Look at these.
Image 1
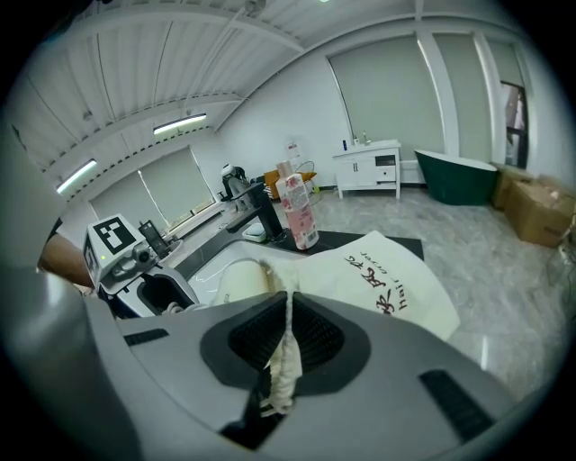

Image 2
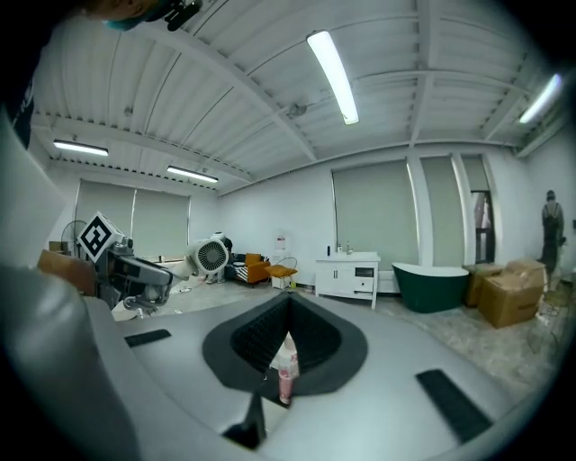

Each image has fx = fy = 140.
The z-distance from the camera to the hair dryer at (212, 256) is twenty-five centimetres.
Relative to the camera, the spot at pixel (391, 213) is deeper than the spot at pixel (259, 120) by forty-three centimetres.
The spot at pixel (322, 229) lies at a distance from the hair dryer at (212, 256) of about two hundred fifty-seven centimetres.
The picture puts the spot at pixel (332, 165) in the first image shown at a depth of two hundred forty-six centimetres.
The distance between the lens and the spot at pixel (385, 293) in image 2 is one hundred ninety-eight centimetres.
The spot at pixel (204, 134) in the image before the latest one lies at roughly three hundred fifty-seven centimetres from the camera.
